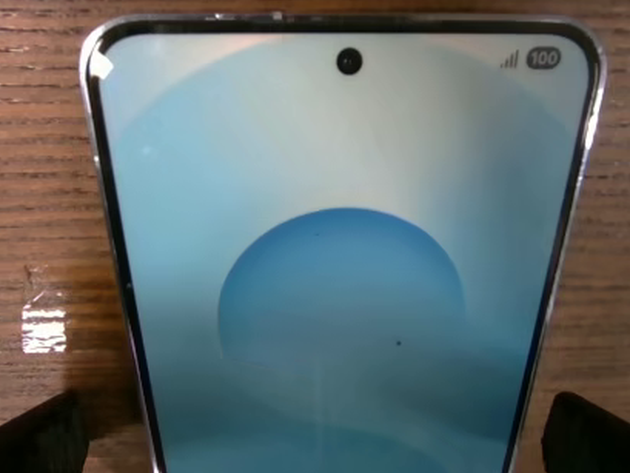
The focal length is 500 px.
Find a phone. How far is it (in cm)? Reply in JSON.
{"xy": [341, 154], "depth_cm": 7.2}
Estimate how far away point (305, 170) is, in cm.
7.3
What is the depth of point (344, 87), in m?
0.068
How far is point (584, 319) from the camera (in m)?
0.097
